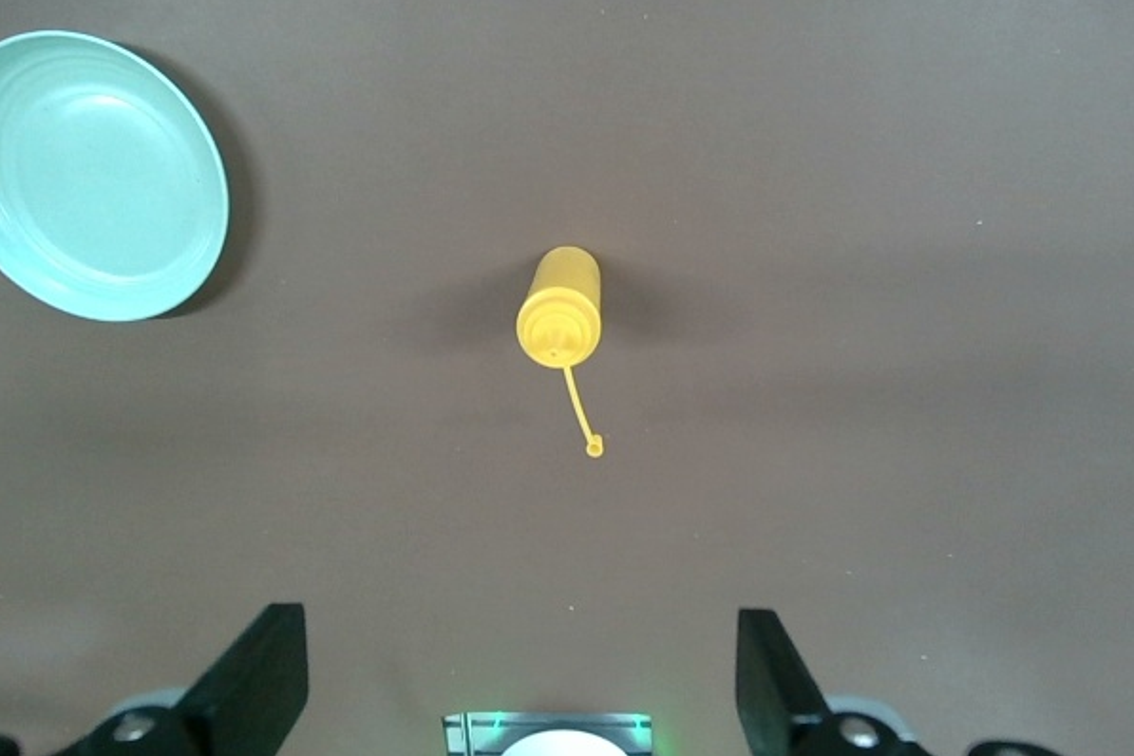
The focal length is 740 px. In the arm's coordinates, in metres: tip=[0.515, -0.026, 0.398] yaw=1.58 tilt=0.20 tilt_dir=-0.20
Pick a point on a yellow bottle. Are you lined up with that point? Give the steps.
Yellow bottle: at (561, 310)
Spot straight below the gripper: (570, 322)
Gap right in the image: about -0.006 m
Gap up in the image: about 0.006 m
Image right, in the arm's axes = (cos(yaw), sin(yaw)) = (cos(1.58), sin(1.58)) = (-0.009, 1.000)
Image up, in the arm's axes = (-sin(yaw), cos(yaw)) = (-1.000, -0.009)
Move = gap right * image right + gap up * image up = -0.006 * (-0.009, 1.000) + 0.006 * (-1.000, -0.009) = (-0.006, -0.006) m
Goal = tip + move = (0.515, -0.026) + (-0.006, -0.006) = (0.509, -0.032) m
Length of the move = sqrt((-0.006)^2 + (-0.006)^2) = 0.008 m
Lined up (within 0.02 m)? 0.008 < 0.02, so yes
